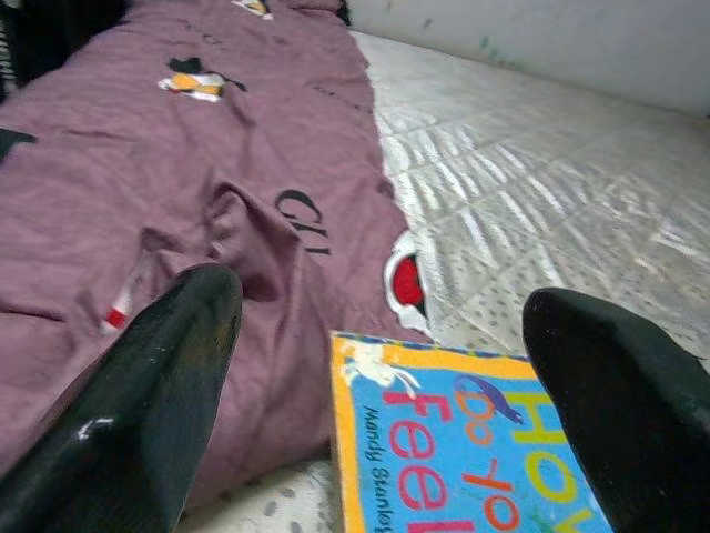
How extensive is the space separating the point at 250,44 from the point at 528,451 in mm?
788

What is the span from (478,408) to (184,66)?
0.625m

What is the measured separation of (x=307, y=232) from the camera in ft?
1.224

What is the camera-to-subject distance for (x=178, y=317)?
0.240ft

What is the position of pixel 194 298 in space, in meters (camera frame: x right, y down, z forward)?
(-0.029, 0.006, 0.080)

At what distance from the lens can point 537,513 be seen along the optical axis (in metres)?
0.244

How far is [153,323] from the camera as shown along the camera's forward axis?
7.0 centimetres

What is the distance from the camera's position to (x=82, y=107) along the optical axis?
0.491 metres

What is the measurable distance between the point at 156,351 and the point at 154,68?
0.683 meters

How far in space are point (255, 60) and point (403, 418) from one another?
679 millimetres

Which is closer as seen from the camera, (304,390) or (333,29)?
(304,390)

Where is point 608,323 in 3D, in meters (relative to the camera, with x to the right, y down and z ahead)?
(0.041, 0.010, 0.074)

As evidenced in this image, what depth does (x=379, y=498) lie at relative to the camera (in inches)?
8.72

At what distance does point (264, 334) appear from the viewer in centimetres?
21.8

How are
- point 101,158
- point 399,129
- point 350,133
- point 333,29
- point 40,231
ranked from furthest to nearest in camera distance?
point 333,29
point 399,129
point 350,133
point 101,158
point 40,231

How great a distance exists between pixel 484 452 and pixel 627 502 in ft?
0.692

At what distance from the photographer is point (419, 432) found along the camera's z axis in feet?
0.845

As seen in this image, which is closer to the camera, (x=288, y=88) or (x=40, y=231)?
(x=40, y=231)

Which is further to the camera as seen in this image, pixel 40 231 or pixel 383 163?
pixel 383 163

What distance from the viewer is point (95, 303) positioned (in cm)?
22.7

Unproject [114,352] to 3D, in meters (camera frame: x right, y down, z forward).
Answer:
(-0.035, 0.012, 0.065)

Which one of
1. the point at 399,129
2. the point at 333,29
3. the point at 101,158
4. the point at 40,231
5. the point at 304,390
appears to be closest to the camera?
the point at 304,390

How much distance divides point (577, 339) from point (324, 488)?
0.203m
